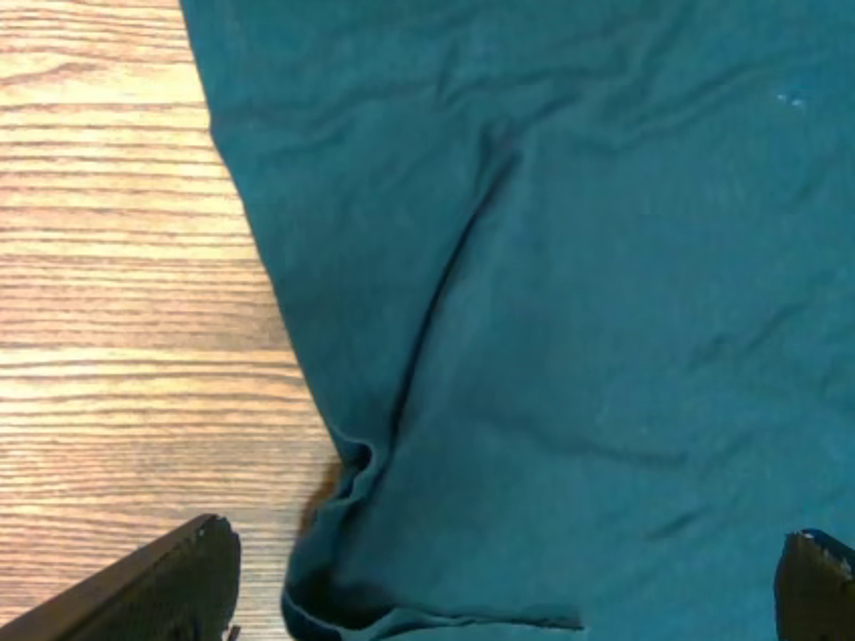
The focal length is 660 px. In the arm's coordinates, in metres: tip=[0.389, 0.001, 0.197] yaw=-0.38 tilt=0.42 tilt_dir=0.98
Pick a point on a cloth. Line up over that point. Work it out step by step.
Cloth: pixel (702, 211)
Spot straight below the gripper: (467, 374)
Error right in the picture ≈ 0.108 m
Error up in the picture ≈ 0.075 m
Picture right, in the arm's axes = (cos(yaw), sin(yaw)) = (cos(-0.38), sin(-0.38)) = (0.929, -0.371)
Picture up, in the arm's axes = (-sin(yaw), cos(yaw)) = (0.371, 0.929)
Move = error right * picture right + error up * picture up = 0.108 * (0.929, -0.371) + 0.075 * (0.371, 0.929) = (0.128, 0.030) m
Target = tip + move = (0.389, 0.001) + (0.128, 0.030) = (0.517, 0.031) m
Distance to move = sqrt(0.128^2 + 0.030^2) = 0.131 m
Lined up to begin with (within 0.02 m)? 0.131 >= 0.02, so no
